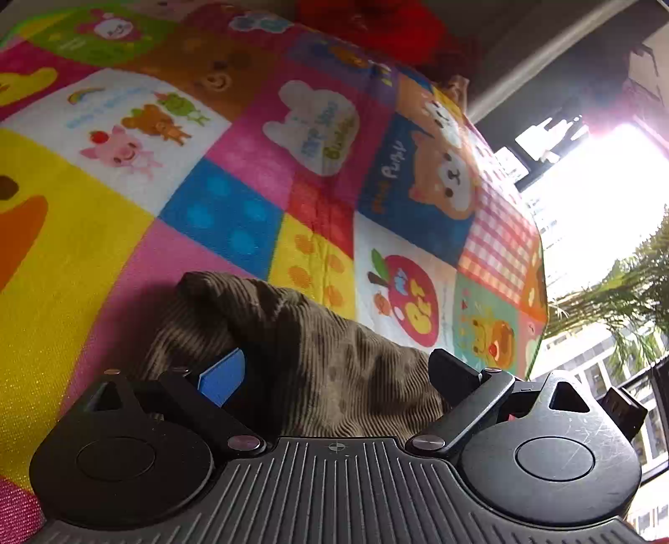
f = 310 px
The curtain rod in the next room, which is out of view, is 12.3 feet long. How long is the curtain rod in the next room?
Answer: The curtain rod is 12.3 feet long.
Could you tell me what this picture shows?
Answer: A black two-fingered gripper is next to ribbed brown cloth on a colourful patchwork surface printed with cartoon animals, with bright light and greenery to the right.
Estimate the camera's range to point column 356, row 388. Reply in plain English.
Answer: The camera is separated from point column 356, row 388 by 20.0 cm.
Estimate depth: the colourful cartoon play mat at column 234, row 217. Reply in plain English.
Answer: As far as I can tell, the colourful cartoon play mat at column 234, row 217 is 24.8 cm from the camera.
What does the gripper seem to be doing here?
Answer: It seems to be handling or reaching for a piece of ribbed brown fabric.
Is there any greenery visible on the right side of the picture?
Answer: Yes, some leafy green foliage can be seen on the right.
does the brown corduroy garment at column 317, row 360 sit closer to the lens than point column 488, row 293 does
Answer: Yes
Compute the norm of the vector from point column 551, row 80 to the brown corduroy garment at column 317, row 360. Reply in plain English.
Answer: The real-world distance between point column 551, row 80 and the brown corduroy garment at column 317, row 360 is approximately 118.2 cm.
